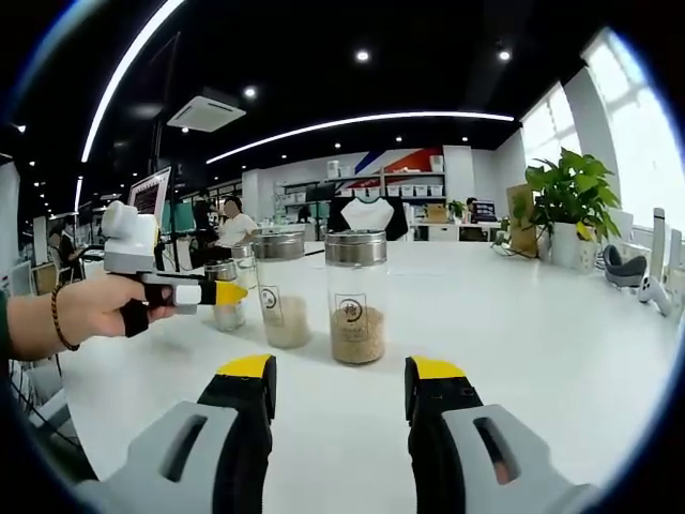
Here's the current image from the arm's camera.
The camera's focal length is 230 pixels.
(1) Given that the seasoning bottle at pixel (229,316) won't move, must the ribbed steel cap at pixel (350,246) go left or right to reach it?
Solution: left
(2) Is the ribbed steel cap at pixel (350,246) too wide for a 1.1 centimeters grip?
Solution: yes
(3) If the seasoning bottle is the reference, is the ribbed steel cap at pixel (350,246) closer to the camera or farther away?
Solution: closer
